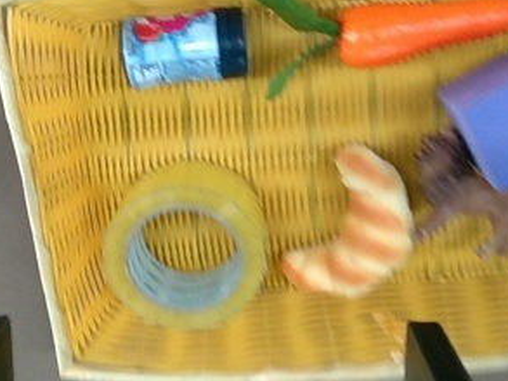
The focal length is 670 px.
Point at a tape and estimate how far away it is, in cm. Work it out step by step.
Location: (188, 298)
Edge pixels: (185, 161), (185, 328)
Apparent size = 328 - 161 = 167 px
Actual size ≈ 11.8 cm
Depth = focal length · actual size / apparent size = 670 · 11.8 / 167 = 47.3 cm
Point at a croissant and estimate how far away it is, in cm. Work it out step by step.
Location: (371, 246)
Edge pixels: (328, 291), (393, 167)
Apparent size = √((393 - 328)² + (291 - 167)²) = 140 px
Actual size ≈ 10.3 cm
Depth = focal length · actual size / apparent size = 670 · 10.3 / 140 = 49.3 cm
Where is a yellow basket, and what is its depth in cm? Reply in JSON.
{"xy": [91, 134], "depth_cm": 48.9}
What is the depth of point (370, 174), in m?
0.461
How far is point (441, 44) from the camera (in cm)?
44.0
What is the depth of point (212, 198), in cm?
44.7
